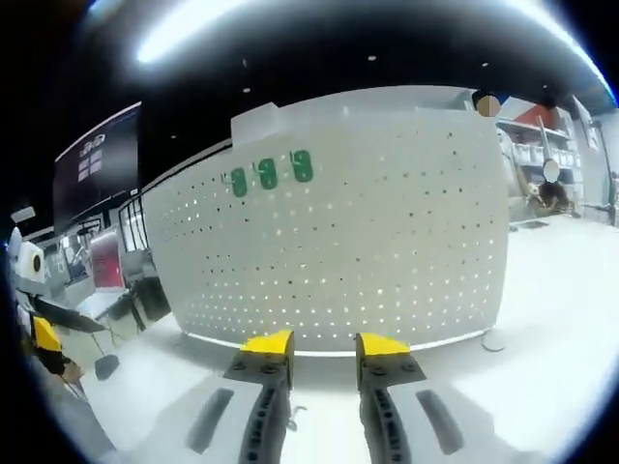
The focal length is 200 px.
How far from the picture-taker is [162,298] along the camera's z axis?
1886mm

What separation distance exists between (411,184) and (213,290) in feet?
1.242

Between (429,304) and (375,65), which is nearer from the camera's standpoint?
(429,304)

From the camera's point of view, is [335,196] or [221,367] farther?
[221,367]

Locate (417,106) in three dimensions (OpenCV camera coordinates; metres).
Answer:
(1.348, -1.854, 2.233)

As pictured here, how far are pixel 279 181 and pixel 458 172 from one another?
0.248m

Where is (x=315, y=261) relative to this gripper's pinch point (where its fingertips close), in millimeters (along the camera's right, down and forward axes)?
(-20, -22, 158)

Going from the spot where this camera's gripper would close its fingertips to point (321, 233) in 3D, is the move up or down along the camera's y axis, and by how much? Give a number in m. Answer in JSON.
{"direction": "up", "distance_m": 0.061}

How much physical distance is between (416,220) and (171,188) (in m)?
0.431

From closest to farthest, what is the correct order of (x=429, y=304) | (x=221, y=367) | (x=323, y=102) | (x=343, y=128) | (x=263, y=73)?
(x=343, y=128), (x=429, y=304), (x=221, y=367), (x=263, y=73), (x=323, y=102)

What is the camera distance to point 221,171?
0.934 feet

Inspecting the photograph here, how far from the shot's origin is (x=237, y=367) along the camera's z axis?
61mm

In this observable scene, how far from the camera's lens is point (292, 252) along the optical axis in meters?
0.290

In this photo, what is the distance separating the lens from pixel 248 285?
1.051 ft

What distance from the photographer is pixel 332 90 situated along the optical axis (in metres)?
2.382

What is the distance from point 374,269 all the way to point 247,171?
0.755ft

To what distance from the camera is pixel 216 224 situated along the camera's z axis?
0.307 meters

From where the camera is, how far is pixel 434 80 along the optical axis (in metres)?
1.974

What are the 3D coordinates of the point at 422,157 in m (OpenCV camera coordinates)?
(0.129, -0.104, 0.227)

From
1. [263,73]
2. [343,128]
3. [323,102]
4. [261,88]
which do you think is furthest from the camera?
[323,102]

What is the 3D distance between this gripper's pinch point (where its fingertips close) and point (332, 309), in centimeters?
17.9

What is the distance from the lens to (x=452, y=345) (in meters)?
0.264

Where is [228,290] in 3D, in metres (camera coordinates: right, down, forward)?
(-0.168, 0.095, 0.333)

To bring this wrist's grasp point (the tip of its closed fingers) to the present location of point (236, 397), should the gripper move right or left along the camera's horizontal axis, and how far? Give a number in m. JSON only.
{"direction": "left", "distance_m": 0.038}

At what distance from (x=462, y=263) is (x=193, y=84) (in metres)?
2.897

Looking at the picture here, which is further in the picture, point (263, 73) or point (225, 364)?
point (263, 73)

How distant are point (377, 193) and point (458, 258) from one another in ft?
0.496
